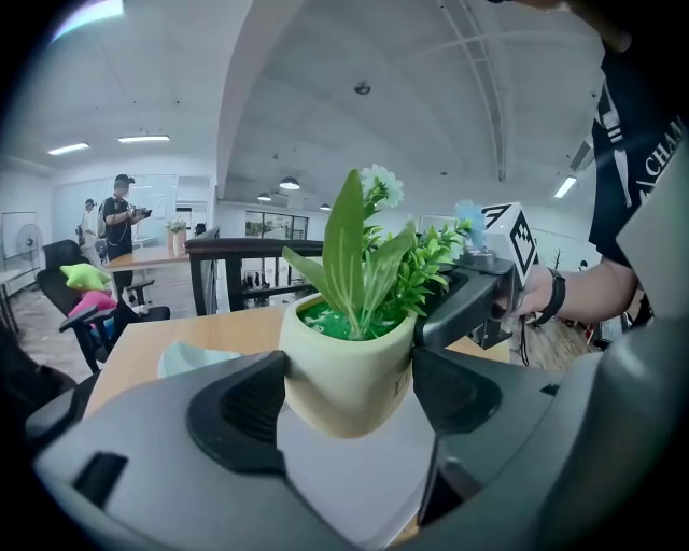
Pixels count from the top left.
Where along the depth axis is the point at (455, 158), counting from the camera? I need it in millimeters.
Roughly 3472 millimeters from the viewpoint.

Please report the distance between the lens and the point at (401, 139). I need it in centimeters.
I'd estimate 329.3 centimeters.

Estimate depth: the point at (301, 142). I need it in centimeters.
It's 373.6 centimeters away.

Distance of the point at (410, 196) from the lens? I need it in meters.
The depth is 5.866 meters.

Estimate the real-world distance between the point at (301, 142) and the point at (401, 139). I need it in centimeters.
About 265.3 centimeters.

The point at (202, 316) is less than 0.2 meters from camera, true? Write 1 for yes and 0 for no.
0

